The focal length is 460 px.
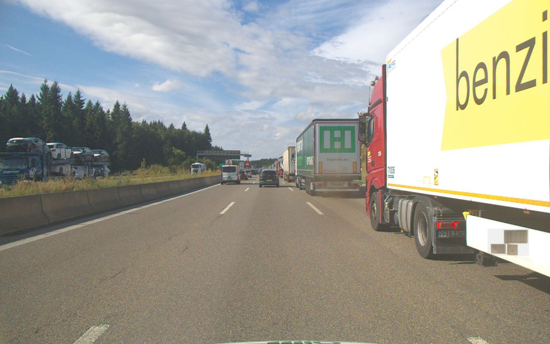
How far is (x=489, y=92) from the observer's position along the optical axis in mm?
5742

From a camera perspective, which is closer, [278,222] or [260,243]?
[260,243]

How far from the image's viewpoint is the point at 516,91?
5118mm

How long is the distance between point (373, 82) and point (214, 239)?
5.86 metres

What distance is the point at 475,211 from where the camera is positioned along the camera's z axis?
6937 mm

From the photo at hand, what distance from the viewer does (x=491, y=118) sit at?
18.5 feet

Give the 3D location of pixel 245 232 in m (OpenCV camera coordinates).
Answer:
(-0.83, 1.49, 11.33)

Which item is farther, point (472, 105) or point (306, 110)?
point (306, 110)

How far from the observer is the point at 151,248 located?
9.17 meters

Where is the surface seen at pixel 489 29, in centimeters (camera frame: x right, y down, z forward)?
(261, -165, 573)

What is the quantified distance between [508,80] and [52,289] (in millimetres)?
6151

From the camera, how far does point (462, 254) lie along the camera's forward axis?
25.7 feet

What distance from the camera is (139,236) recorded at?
10.9 metres

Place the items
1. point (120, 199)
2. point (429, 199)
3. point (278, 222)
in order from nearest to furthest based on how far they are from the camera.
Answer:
point (429, 199) → point (278, 222) → point (120, 199)

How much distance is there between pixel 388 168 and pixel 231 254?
14.5ft

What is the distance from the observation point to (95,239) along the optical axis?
1032cm

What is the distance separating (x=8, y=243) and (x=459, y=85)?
30.4 feet

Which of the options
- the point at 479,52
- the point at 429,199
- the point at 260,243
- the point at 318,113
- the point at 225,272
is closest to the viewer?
the point at 479,52

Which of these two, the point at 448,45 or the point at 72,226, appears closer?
the point at 448,45

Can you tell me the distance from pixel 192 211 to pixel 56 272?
33.5 ft

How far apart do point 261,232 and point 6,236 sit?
6240 mm

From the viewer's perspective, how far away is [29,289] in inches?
233

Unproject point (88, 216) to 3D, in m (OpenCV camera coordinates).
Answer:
(-6.57, 1.56, 15.89)
